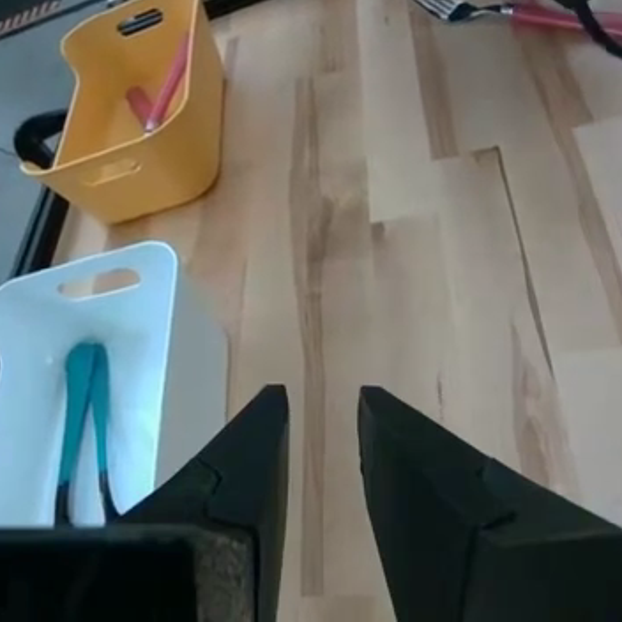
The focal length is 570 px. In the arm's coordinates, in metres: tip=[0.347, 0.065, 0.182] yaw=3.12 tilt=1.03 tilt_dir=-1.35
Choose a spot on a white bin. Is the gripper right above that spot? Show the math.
White bin: at (182, 386)
Where the gripper would land: (456, 588)
Error right in the image ≈ -0.110 m
Error up in the image ≈ 0.091 m
Image right, in the arm's axes = (cos(yaw), sin(yaw)) = (cos(3.12), sin(3.12)) = (-1.000, 0.022)
Image up, in the arm's axes = (-sin(yaw), cos(yaw)) = (-0.022, -1.000)
Move = error right × image right + error up × image up = -0.110 × (-1.000, 0.022) + 0.091 × (-0.022, -1.000) = (0.108, -0.093) m
Goal = tip + move = (0.347, 0.065) + (0.108, -0.093) = (0.455, -0.028) m
Distance to move = √(0.108² + (-0.093)²) = 0.143 m
Lined up (within 0.02 m)? 0.143 ≥ 0.02, so no
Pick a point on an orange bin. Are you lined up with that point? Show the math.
Orange bin: at (128, 172)
Where the gripper would land: (456, 588)
Error right in the image ≈ -0.171 m
Error up in the image ≈ 0.276 m
Image right, in the arm's axes = (cos(yaw), sin(yaw)) = (cos(3.12), sin(3.12)) = (-1.000, 0.022)
Image up, in the arm's axes = (-sin(yaw), cos(yaw)) = (-0.022, -1.000)
Move = error right × image right + error up × image up = -0.171 × (-1.000, 0.022) + 0.276 × (-0.022, -1.000) = (0.165, -0.280) m
Goal = tip + move = (0.347, 0.065) + (0.165, -0.280) = (0.512, -0.215) m
Distance to move = √(0.165² + (-0.280)²) = 0.325 m
Lined up (within 0.02 m)? 0.325 ≥ 0.02, so no
